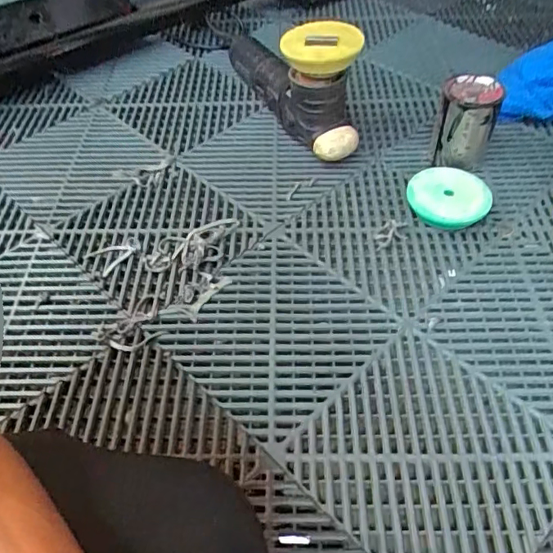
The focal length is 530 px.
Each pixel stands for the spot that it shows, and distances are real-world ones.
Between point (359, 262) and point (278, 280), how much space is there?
104 millimetres

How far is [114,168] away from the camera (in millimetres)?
734

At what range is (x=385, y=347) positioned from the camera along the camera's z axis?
0.54 meters

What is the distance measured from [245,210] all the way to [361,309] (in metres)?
0.20

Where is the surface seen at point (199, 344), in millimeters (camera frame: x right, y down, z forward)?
(-79, 70, 540)

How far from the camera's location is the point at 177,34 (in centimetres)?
98.3

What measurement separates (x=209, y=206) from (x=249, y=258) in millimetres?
118

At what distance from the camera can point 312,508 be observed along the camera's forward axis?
1.428 ft

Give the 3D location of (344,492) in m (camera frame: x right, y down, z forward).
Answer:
(0.057, 0.181, 0.444)

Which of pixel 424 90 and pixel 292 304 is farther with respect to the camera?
pixel 424 90

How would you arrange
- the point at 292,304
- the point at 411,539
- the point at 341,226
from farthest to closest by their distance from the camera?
the point at 341,226
the point at 292,304
the point at 411,539

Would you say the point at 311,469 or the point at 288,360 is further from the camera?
the point at 288,360

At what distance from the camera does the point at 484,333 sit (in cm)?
54.1

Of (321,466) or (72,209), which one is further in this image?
(72,209)

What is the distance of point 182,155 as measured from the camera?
746 mm

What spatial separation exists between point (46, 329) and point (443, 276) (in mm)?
435

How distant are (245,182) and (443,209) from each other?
0.852ft

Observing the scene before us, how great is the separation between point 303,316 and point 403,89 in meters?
0.48

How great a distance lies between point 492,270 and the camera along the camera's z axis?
0.59m

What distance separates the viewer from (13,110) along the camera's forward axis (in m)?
0.84

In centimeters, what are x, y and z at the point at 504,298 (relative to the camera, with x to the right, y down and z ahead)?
(24.3, 2.4, 56.5)

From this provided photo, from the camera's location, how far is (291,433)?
1.557 ft

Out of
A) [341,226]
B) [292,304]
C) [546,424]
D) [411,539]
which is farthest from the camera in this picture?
[341,226]
